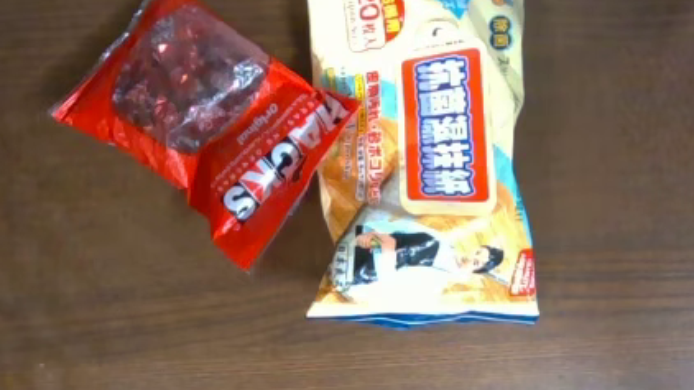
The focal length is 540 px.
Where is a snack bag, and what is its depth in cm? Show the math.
Pixel: (188, 97)
Endpoints: (117, 40), (304, 190)
Size in pixels = √((304 - 117)² + (190 - 40)²) = 240 px
Actual size ≈ 13.8 cm
Depth = focal length × actual size / size in pixels = 540 × 13.8 / 240 = 31.1 cm
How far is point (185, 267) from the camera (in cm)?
33.5
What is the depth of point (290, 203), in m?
0.292
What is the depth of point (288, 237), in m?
0.333
